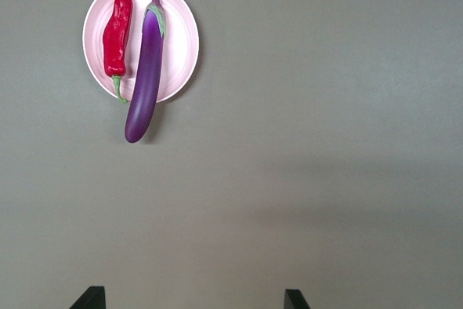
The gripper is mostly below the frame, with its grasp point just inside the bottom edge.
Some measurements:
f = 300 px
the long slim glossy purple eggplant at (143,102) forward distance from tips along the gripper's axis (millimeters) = 343
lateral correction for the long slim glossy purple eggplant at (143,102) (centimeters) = left by 10.5
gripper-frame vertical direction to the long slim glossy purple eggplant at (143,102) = up
